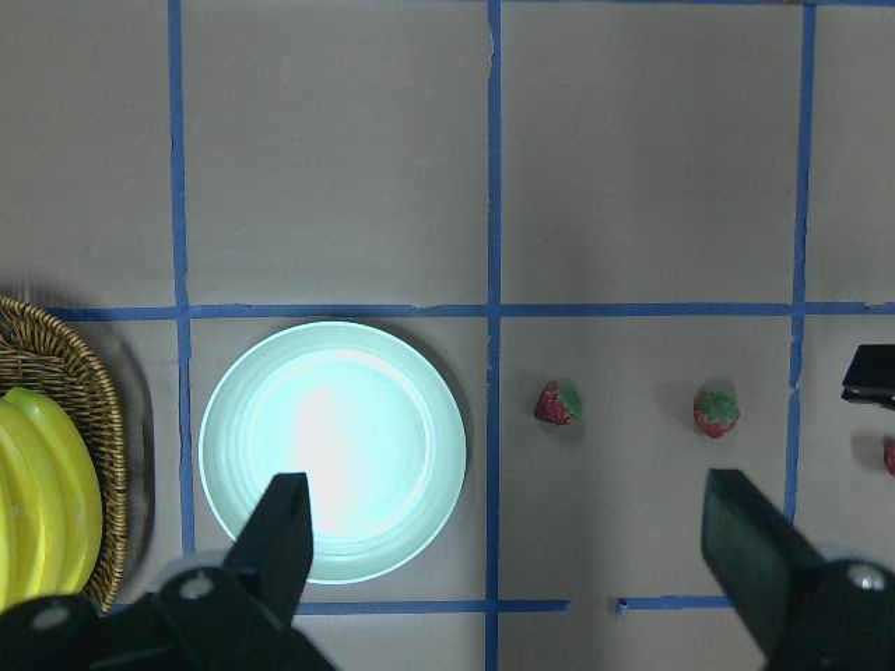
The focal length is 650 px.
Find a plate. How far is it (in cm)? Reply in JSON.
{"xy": [337, 401], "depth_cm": 50.0}
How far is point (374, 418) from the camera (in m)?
0.502
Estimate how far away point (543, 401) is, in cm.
49.4
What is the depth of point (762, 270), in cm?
51.1
